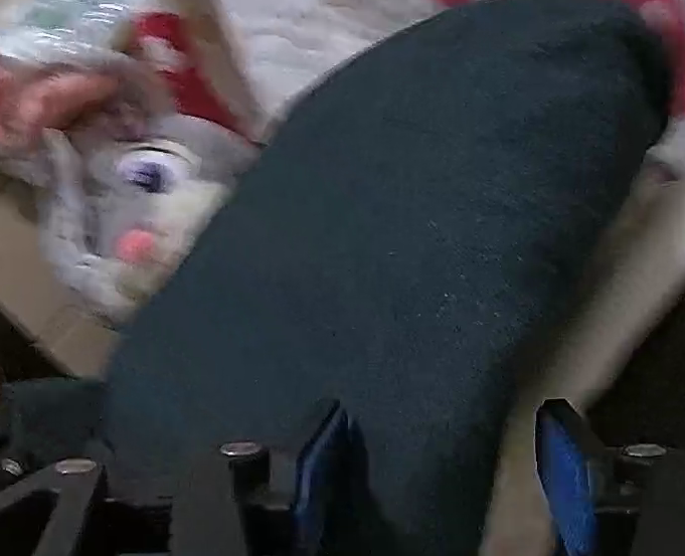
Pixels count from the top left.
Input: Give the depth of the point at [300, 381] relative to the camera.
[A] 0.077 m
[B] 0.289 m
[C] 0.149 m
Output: C
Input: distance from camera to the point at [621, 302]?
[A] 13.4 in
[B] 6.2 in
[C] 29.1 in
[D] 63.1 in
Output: B
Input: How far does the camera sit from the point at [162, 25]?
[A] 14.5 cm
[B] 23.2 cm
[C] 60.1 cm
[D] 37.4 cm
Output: C
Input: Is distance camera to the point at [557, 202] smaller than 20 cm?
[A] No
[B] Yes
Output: B
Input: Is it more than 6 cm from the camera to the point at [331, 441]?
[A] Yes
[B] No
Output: A
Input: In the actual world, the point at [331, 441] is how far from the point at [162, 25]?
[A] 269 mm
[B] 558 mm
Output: B
